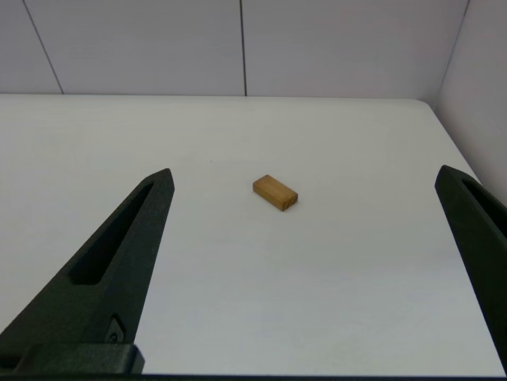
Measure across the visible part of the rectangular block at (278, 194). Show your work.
Physical span ≈ 6.0 cm
Edge pixels: (257, 180), (293, 205)
Span in pixels = √((293 − 257)² + (205 − 180)²) = 44 px
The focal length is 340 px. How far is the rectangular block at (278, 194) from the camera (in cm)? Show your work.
Depth = focal length × physical span ÷ span in pixels = 340 × 6.0 ÷ 44 = 46.4 cm
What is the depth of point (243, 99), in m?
0.695
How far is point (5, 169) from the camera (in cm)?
51.3
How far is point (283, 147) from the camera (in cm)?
55.5
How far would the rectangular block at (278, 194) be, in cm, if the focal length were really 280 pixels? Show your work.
Depth = focal length × physical span ÷ span in pixels = 280 × 6.0 ÷ 44 = 38.2 cm
